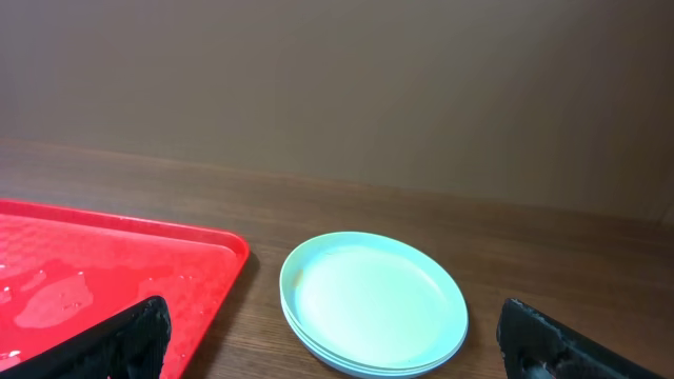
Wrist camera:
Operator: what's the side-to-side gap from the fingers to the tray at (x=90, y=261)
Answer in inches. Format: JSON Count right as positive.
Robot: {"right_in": -10.6}
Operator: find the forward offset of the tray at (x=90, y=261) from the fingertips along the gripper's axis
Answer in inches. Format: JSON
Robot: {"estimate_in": 9.1}
